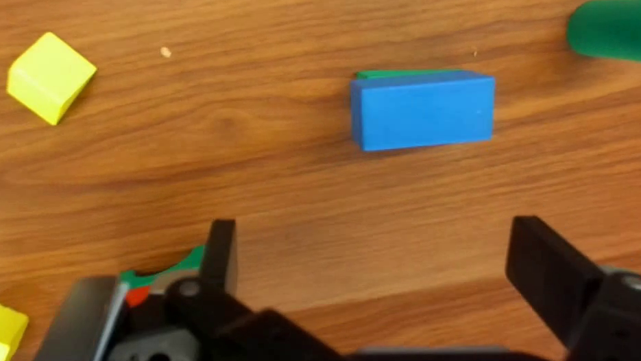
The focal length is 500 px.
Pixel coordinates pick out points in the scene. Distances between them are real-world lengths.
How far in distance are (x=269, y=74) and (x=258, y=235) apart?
99 mm

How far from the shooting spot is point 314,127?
295 millimetres

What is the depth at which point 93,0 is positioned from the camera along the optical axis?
0.858 ft

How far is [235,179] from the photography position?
30.0cm

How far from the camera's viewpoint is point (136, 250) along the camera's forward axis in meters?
0.31

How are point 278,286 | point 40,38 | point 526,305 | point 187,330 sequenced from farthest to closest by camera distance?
point 526,305
point 278,286
point 40,38
point 187,330

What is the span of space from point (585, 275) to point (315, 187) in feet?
0.62

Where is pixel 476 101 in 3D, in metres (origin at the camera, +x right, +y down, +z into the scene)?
(0.075, -0.038, 0.249)

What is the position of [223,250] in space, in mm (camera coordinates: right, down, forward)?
(-26, 19, 131)

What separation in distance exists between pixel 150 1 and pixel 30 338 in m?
0.23

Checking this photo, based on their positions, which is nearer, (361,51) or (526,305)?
(361,51)

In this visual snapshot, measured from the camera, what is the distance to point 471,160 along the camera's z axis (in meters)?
0.31

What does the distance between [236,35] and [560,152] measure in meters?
0.21

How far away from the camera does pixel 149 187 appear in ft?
0.97

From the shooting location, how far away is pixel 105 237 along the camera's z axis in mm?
303

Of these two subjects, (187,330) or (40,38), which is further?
(40,38)

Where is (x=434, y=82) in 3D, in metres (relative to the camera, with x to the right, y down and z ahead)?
(0.055, -0.048, 0.247)

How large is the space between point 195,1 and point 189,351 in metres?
0.21

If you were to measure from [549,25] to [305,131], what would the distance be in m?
0.15

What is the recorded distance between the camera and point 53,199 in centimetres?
29.1

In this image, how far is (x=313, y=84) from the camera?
28.7 cm

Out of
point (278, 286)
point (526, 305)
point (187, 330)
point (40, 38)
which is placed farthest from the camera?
point (526, 305)

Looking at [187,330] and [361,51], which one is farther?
[361,51]
